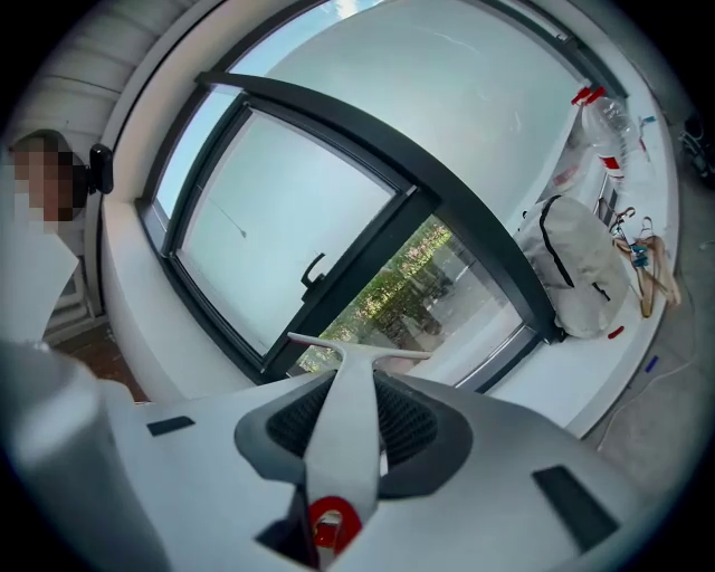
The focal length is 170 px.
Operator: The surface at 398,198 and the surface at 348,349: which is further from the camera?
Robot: the surface at 398,198
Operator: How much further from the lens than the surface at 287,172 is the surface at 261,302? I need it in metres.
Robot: 0.12m
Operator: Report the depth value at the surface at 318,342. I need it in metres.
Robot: 0.15m
